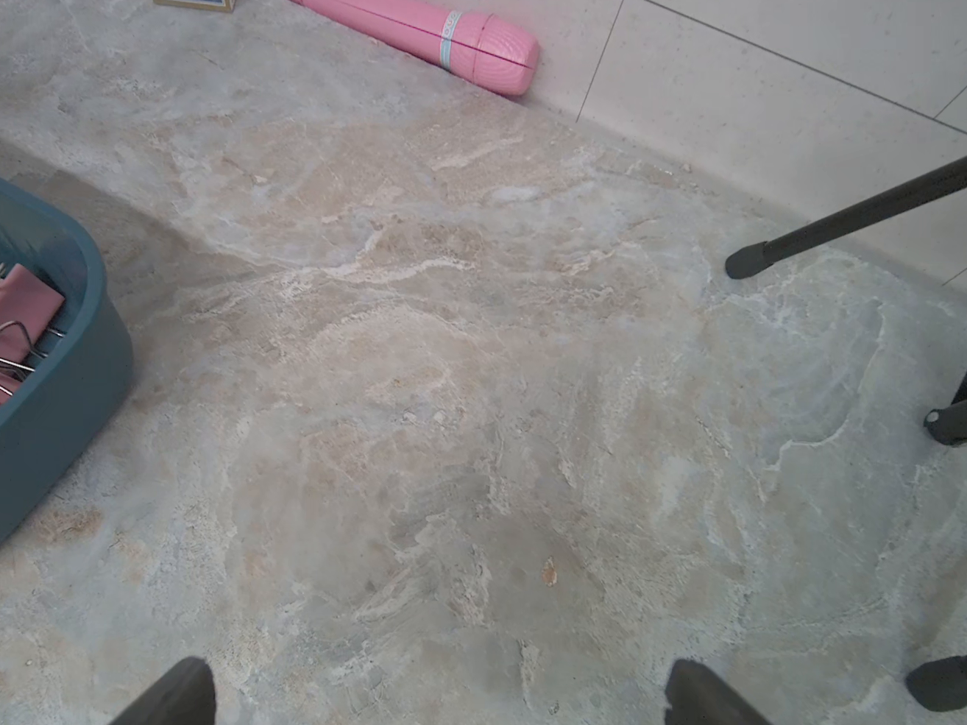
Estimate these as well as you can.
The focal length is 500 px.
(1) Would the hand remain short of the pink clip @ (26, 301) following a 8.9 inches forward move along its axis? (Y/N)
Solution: N.
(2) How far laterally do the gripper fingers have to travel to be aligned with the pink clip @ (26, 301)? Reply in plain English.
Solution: I'd say 8.3 inches to the left.
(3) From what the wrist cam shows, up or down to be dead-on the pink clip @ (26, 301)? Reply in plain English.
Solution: Nudge it up.
